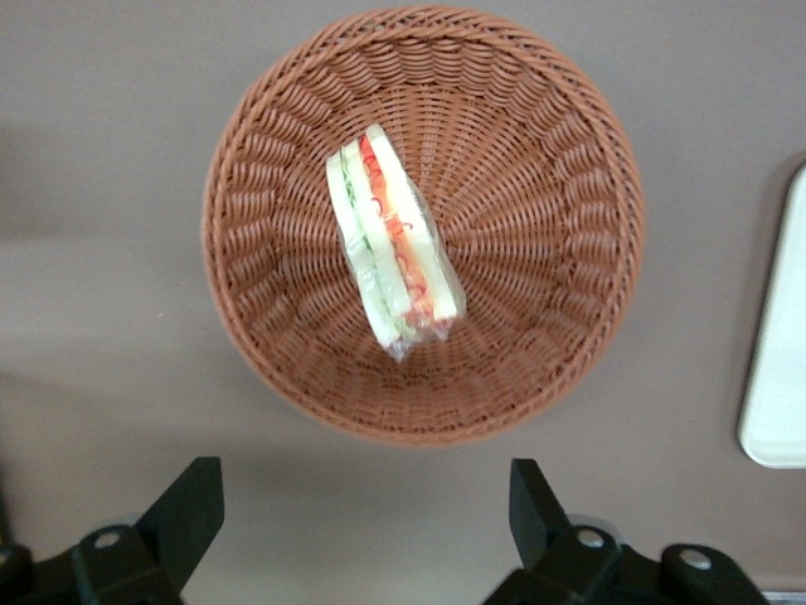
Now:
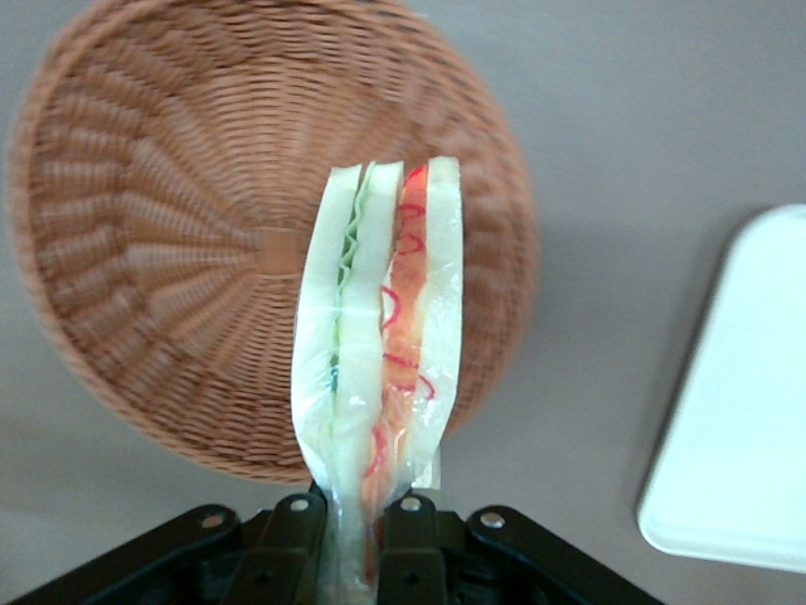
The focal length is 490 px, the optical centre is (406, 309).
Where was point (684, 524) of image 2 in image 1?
[782, 440]
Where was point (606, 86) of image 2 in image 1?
[669, 70]
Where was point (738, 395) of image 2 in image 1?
out of view
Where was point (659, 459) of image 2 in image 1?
[752, 382]
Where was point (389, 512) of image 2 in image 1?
on the gripper
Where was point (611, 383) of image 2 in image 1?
[701, 320]
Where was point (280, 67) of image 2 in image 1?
[405, 92]
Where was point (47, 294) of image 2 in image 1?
[233, 305]
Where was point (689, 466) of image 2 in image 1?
[779, 385]
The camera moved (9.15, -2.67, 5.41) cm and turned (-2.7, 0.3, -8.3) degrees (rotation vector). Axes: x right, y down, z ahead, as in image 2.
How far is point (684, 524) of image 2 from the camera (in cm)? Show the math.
Match in image 1: (782, 440)
Lens distortion: small
Corrected for the turn = (782, 440) rotated by (2.7, -0.3, 8.3) degrees = (752, 467)
Shift in x = 752 - 684 = 68 px
Pixels from centre = 752 - 406 = 346 px
Depth = (focal length * move right - pixels from centre * move ahead) / shift = (490 * 9.15 - 346 * 5.41) / 68 = (4483.5 - 1871.86) / 68 = 2611.64 / 68 = 38.4 cm
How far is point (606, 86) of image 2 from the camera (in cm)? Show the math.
Match in image 1: (669, 70)
Lens distortion: small
Corrected for the turn = (669, 70) rotated by (2.7, -0.3, 8.3) degrees = (706, 83)
Shift in x = 706 - 606 = 100 px
Pixels from centre = 706 - 406 = 300 px
Depth = (focal length * move right - pixels from centre * move ahead) / shift = (490 * 9.15 - 300 * 5.41) / 100 = (4483.5 - 1623) / 100 = 2860.5 / 100 = 28.6 cm
